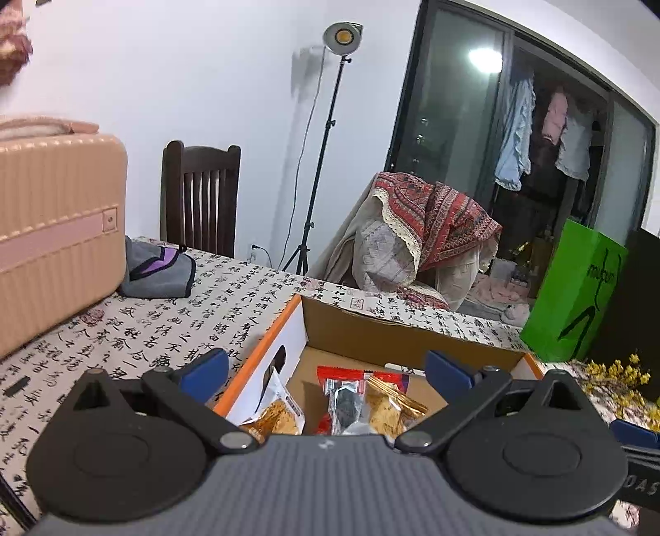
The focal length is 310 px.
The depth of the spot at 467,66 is 155 centimetres.
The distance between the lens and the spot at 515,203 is 296 centimetres.
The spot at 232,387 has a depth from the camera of 21 centimetres.
